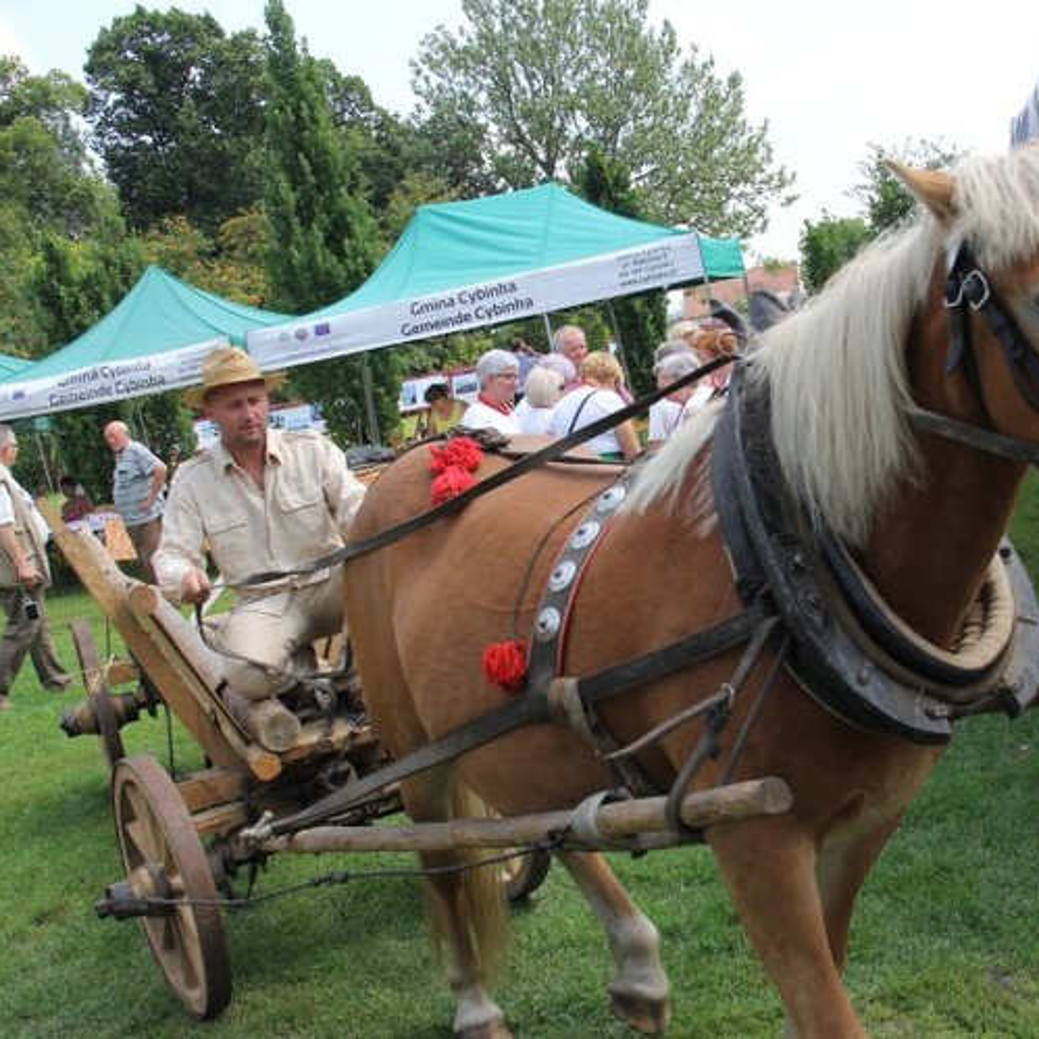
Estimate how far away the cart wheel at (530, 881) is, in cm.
437.1
